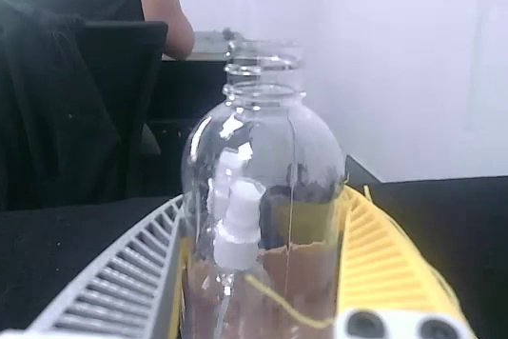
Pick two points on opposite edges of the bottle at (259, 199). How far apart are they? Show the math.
Actual size: about 3.9 cm
Edges: (184, 199), (335, 199)
Size in the image = 335 - 184 = 151 px
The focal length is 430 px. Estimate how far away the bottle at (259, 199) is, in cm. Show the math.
Depth = focal length * actual size / size in the image = 430 * 3.9 / 151 = 11.1 cm
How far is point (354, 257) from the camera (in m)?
0.101
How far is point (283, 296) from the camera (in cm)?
10.9
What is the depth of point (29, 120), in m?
0.617
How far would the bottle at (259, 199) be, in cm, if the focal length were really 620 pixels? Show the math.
Depth = focal length * actual size / size in the image = 620 * 3.9 / 151 = 16.0 cm
